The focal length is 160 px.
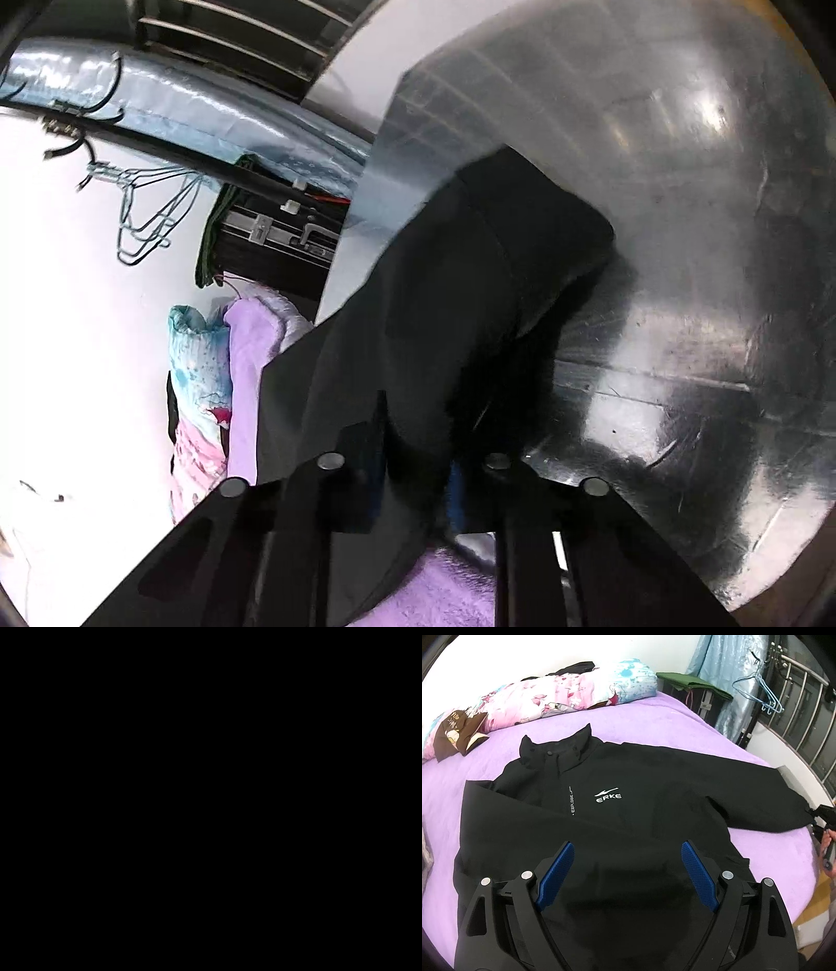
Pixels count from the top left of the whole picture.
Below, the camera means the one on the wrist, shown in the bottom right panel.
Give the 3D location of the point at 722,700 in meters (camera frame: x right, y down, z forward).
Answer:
(0.579, -0.624, 0.688)

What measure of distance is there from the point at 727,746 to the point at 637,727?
326 millimetres

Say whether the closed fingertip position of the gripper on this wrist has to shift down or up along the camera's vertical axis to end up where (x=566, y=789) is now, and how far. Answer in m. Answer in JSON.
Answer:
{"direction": "up", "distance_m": 0.059}

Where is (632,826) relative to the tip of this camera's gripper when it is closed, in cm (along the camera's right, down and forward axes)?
(0.8, 0.2, 10.4)

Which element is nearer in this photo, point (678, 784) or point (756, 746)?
point (678, 784)

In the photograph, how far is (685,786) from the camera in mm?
267

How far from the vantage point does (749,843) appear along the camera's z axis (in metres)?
0.231

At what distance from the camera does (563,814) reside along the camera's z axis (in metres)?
0.241

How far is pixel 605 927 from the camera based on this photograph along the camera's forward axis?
14.1cm

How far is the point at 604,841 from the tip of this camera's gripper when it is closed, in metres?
0.080

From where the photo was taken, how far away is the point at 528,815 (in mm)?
208

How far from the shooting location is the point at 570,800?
265mm

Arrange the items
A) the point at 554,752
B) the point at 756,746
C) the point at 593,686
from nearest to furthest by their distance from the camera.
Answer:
the point at 554,752
the point at 593,686
the point at 756,746

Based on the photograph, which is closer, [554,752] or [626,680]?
[554,752]

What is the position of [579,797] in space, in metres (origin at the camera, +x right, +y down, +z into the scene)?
(-0.085, -0.007, 0.271)

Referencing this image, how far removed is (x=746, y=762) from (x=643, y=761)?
0.277 metres

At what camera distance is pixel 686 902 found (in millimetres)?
167

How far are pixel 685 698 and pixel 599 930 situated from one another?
948mm

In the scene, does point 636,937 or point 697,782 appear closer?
point 636,937

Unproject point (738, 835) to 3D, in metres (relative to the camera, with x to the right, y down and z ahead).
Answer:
(0.212, 0.064, 0.244)

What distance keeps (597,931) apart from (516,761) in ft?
1.187

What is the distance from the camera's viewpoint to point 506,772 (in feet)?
0.862

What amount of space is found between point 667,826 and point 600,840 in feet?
0.331

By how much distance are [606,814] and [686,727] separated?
459 mm

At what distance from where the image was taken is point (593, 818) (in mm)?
242

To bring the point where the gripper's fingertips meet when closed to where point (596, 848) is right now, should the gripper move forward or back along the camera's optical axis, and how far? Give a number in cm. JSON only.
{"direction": "forward", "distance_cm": 6.6}

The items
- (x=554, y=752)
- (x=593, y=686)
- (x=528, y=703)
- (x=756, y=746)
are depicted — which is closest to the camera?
(x=554, y=752)
